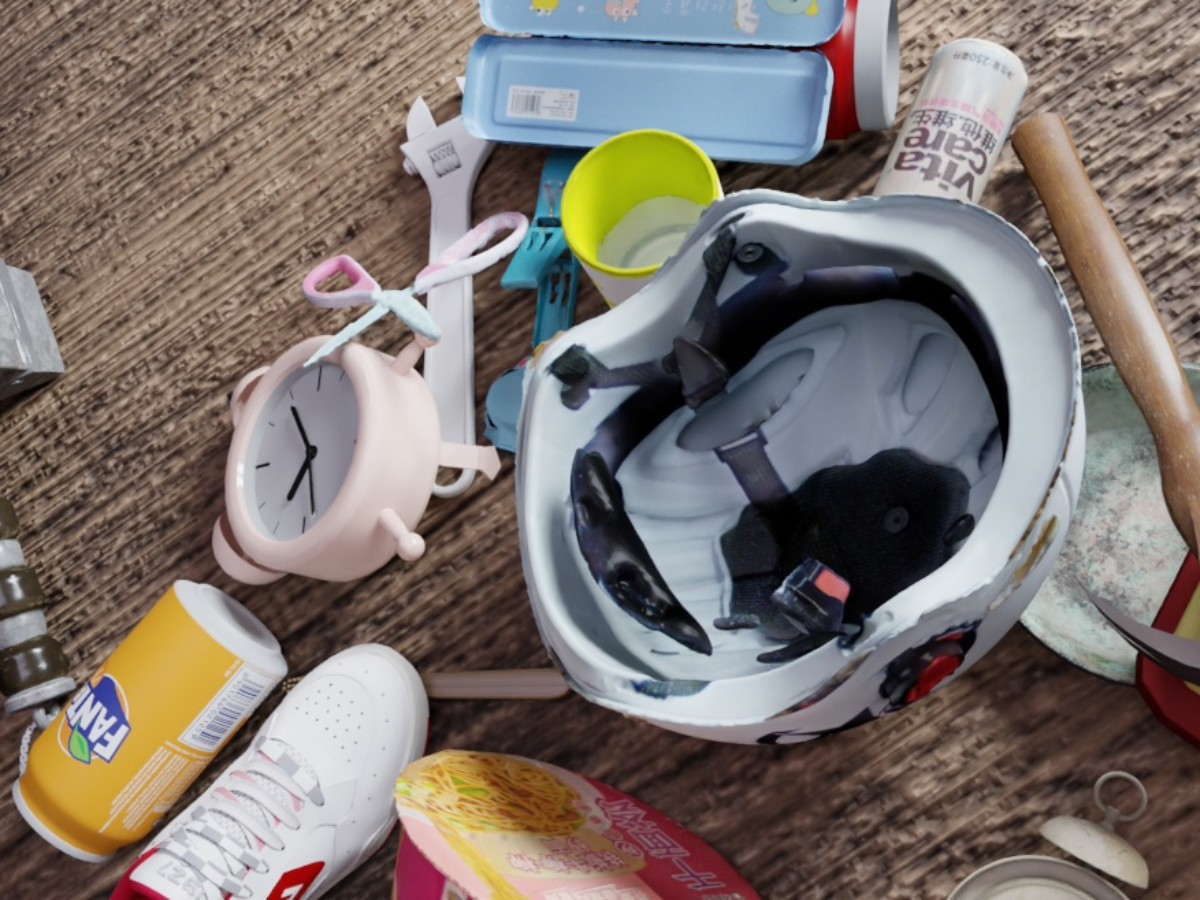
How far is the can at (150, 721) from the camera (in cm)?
68.5
